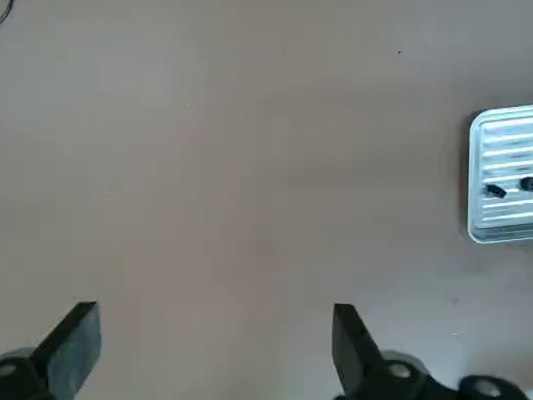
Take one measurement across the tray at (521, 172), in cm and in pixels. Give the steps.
True size ≈ 19.7 cm
Edges: (515, 107), (515, 240)
Size in the image = 240 − 107 = 133 px
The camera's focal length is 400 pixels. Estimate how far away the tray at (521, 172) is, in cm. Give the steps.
Distance from the camera = focal length × true size ÷ size in the image = 400 × 19.7 ÷ 133 = 59.2 cm
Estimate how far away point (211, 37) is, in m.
0.539
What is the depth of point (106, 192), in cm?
59.0
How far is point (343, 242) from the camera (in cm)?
60.6
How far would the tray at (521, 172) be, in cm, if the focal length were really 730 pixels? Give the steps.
Distance from the camera = focal length × true size ÷ size in the image = 730 × 19.7 ÷ 133 = 108.1 cm
